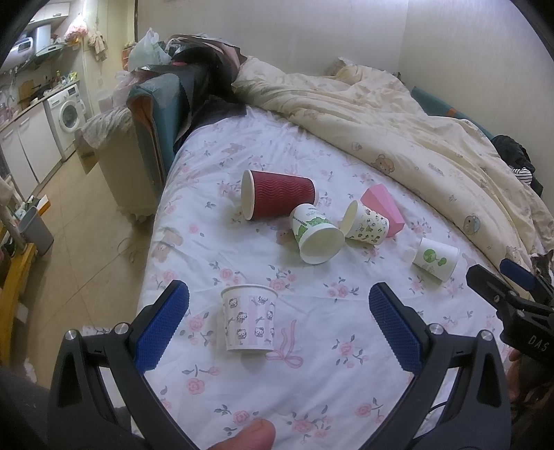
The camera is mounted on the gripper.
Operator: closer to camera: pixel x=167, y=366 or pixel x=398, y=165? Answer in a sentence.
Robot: Pixel x=167, y=366 is closer to the camera.
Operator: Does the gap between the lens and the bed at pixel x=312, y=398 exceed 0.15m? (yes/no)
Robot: Yes
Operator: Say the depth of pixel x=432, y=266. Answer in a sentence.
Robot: It's roughly 0.30m from the lens.
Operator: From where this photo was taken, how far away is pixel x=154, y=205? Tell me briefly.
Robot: Looks like 0.79m.
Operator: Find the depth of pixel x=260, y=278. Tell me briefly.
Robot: Roughly 0.30m from the viewpoint.
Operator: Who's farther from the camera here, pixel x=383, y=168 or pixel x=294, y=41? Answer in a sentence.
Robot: Pixel x=294, y=41 is more distant.
